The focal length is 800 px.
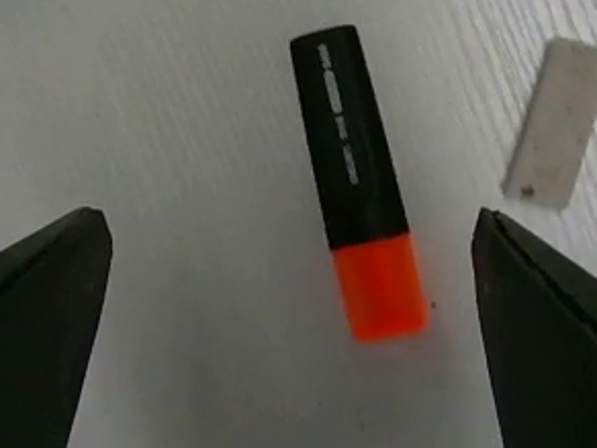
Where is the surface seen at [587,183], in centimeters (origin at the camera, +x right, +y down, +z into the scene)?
(9.7, -1.4, 26.4)

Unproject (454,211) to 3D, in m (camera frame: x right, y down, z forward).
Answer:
(0.053, -0.004, 0.273)

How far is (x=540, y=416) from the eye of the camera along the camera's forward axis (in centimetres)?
10.8

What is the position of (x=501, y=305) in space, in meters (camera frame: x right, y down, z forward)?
(0.033, 0.013, 0.129)

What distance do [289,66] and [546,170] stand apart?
3.72 inches

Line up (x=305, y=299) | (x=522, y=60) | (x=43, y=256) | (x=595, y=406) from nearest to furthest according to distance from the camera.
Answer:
(x=595, y=406)
(x=43, y=256)
(x=522, y=60)
(x=305, y=299)

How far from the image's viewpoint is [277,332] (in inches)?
11.37

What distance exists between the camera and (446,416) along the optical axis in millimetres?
281

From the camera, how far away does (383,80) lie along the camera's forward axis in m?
0.27

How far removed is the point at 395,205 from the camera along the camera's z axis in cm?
26.5

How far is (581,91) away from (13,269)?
0.645 feet

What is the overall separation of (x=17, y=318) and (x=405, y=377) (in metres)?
0.19

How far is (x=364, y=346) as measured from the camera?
284 millimetres

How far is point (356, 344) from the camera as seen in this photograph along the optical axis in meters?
0.28

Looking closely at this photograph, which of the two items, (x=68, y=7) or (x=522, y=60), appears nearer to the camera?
(x=522, y=60)

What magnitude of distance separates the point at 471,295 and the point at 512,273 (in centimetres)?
15.6

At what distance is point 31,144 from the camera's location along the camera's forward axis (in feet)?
0.98

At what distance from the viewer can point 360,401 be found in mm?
286

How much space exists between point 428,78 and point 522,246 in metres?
0.16

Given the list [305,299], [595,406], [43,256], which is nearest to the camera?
[595,406]

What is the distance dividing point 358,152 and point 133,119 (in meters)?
0.09

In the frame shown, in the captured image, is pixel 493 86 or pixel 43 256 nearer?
pixel 43 256

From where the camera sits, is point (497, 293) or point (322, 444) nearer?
point (497, 293)
